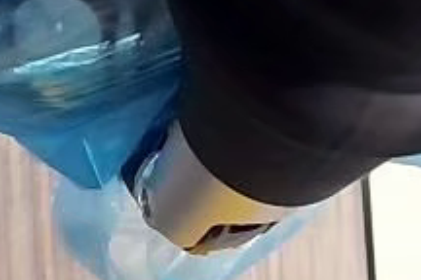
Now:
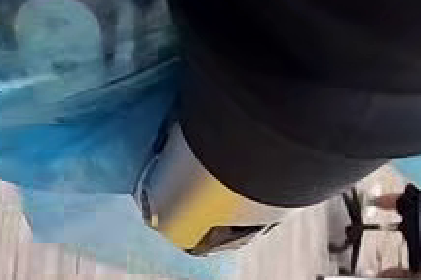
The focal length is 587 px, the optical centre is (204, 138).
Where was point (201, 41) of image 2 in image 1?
on the gripper
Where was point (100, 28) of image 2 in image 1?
moved
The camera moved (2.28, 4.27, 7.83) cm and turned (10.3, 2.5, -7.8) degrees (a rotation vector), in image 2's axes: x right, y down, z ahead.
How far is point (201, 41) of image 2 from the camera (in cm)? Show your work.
Match in image 1: it moves with the camera, so can't triangulate
Depth by eye: about 7.0 cm
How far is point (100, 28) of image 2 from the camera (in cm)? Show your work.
Match in image 1: it moved, so can't triangulate
Depth by eye: about 10.6 cm
